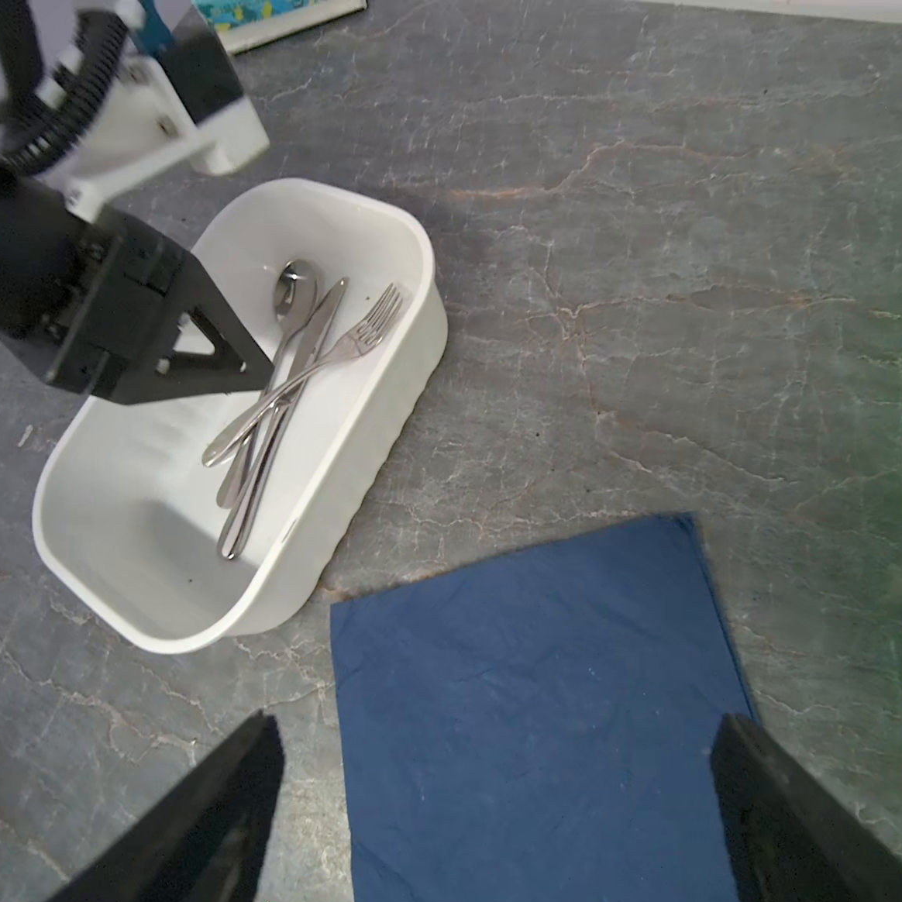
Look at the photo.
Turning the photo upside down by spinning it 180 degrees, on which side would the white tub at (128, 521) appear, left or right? right
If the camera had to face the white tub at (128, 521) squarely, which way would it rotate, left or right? left
